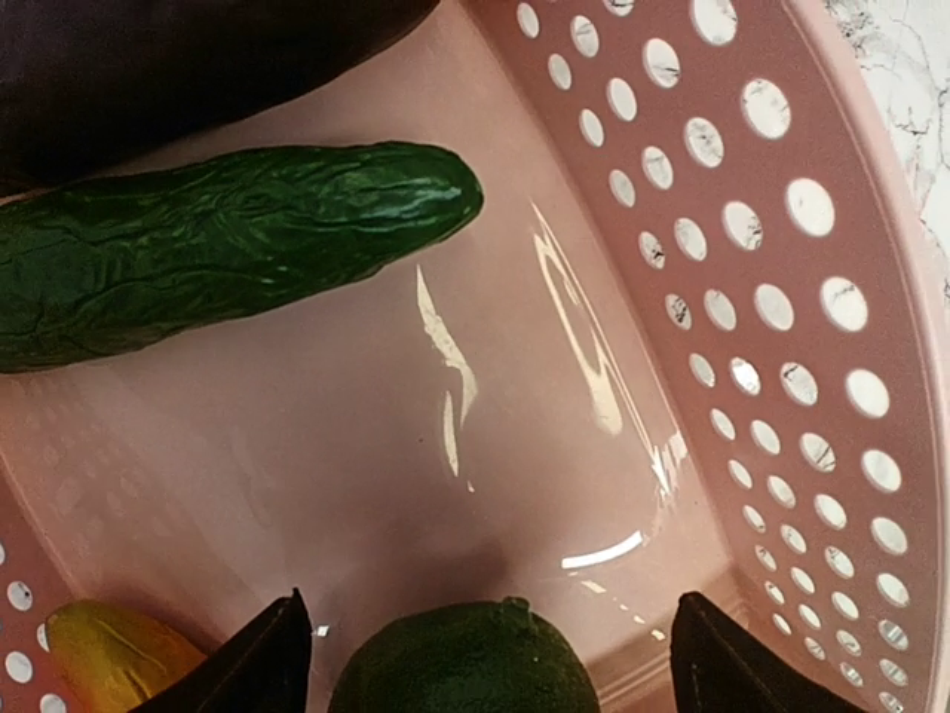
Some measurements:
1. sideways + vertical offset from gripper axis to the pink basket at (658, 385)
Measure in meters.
right: 0.045 meters, up: 0.029 meters
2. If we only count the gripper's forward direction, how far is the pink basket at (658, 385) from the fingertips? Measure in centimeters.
approximately 5.3 centimeters
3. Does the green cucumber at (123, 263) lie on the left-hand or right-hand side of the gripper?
left
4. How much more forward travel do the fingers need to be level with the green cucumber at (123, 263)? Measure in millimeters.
approximately 12 millimeters
